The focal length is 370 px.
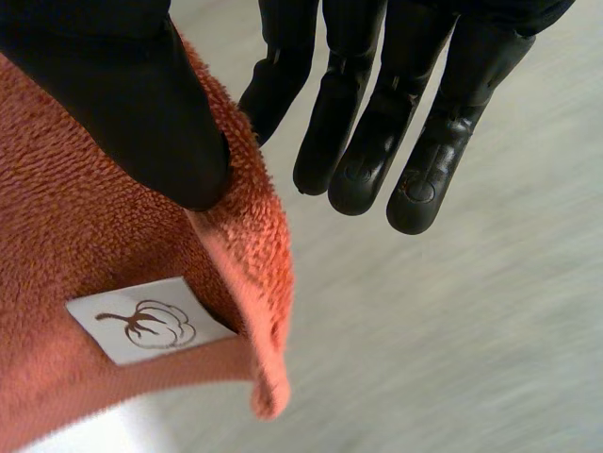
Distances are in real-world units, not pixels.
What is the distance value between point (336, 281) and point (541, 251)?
0.768ft

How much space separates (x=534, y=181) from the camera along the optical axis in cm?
42.2

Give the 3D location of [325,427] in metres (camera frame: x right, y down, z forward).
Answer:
(0.033, 0.243, 0.439)

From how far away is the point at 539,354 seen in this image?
41.3cm

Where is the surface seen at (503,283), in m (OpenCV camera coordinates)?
(0.235, 0.069, 0.421)

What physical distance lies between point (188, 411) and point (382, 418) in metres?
0.237

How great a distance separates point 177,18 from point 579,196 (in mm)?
549

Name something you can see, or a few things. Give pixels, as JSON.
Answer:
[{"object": "white label", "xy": [146, 322]}]

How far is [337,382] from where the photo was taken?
440mm

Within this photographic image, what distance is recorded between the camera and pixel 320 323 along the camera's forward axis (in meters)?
0.446

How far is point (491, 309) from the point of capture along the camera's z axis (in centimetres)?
42.2

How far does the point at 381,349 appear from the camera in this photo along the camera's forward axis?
1.429ft

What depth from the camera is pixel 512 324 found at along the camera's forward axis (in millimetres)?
418

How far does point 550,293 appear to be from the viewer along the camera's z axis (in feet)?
1.357

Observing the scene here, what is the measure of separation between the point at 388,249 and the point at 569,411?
0.264m
